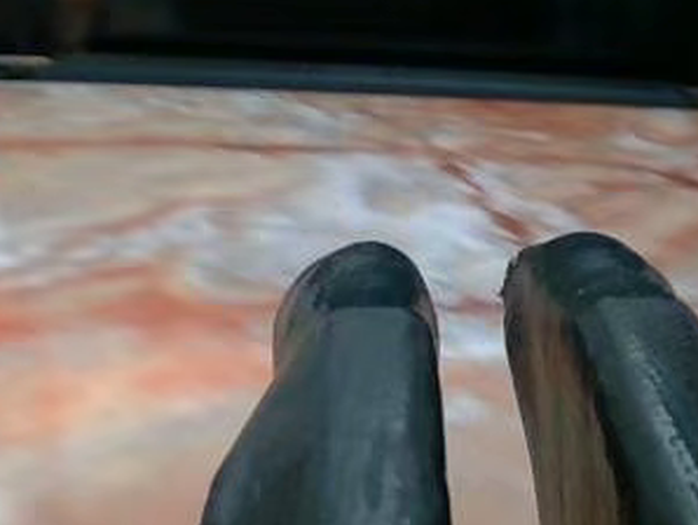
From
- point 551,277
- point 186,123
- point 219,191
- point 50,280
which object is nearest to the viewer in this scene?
point 551,277

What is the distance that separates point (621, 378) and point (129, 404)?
31.4cm

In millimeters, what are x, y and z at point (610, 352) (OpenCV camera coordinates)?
(20, 7, 73)

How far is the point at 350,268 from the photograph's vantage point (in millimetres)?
94

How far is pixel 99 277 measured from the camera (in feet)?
1.53

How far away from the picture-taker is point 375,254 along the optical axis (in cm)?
9.9

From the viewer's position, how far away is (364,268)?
0.09 meters

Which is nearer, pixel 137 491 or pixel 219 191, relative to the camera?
pixel 137 491

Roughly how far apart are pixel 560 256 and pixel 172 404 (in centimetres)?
29.1

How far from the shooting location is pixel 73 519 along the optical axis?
30.2 centimetres

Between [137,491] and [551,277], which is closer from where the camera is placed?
[551,277]

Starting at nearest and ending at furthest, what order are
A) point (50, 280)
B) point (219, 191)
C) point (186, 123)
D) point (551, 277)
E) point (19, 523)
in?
point (551, 277) < point (19, 523) < point (50, 280) < point (219, 191) < point (186, 123)

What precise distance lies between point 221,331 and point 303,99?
0.42 m

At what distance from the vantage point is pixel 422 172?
615 mm

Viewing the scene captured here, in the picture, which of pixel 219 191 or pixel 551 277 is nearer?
pixel 551 277

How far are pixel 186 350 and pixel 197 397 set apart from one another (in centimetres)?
3.8

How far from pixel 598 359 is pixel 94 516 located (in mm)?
262

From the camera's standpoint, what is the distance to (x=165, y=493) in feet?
1.03

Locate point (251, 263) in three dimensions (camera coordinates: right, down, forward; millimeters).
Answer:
(-49, 1, 484)

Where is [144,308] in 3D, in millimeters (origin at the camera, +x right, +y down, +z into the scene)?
(-95, 22, 438)

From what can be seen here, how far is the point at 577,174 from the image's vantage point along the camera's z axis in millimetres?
612

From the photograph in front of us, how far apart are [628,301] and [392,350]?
0.02 m

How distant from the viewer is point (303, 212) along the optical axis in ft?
1.80
